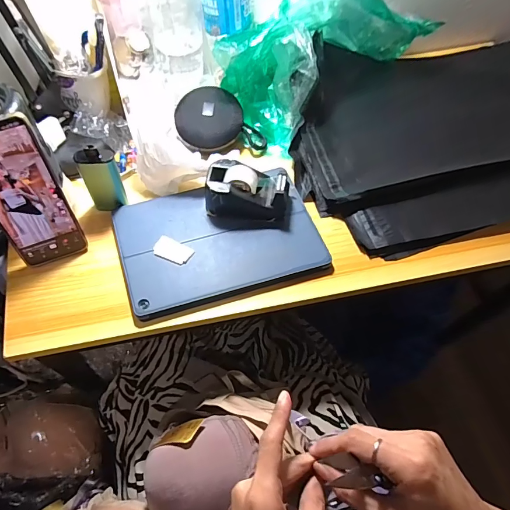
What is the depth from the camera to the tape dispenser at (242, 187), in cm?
44.5
